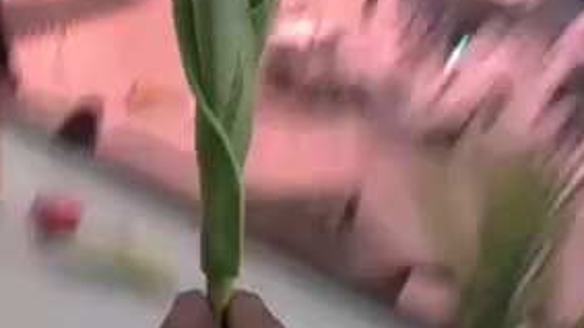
Input: How much further from the lens than pixel x=322, y=304 is pixel x=19, y=159 (millimetres)?
Output: 115 millimeters
Input: I'd like to know which is nearer the camera: pixel x=252, y=44 or pixel x=3, y=234.
Output: pixel x=252, y=44
Input: What's the camera's distance to pixel x=34, y=244 (millimetres)?
Output: 562 millimeters
Input: How far from the camera would you say pixel x=23, y=260 is (millimetres)?
Output: 539 millimeters
Input: Compute the depth of pixel x=155, y=324 in camera coordinates. [millimetres]
Output: 507 millimeters
